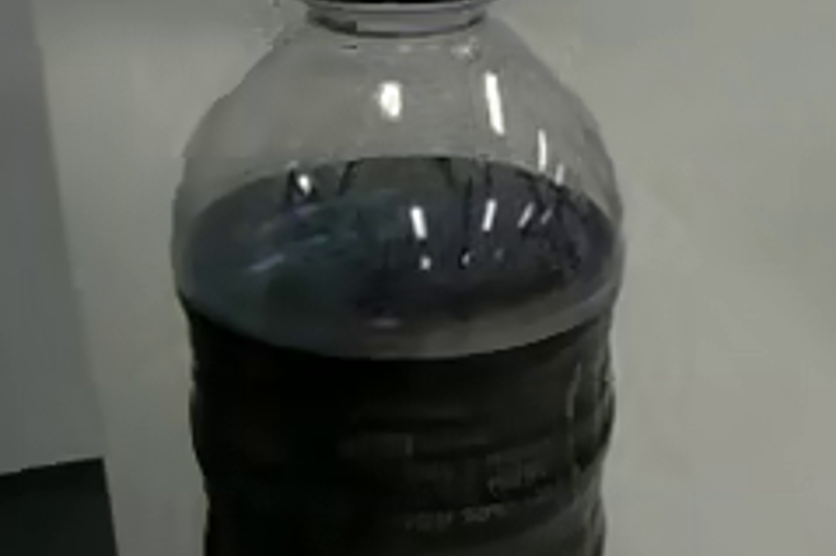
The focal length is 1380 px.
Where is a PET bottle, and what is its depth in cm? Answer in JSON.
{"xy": [404, 410], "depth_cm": 18.6}
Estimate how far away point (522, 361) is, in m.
0.190
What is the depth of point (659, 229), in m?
0.499
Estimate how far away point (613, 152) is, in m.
0.562
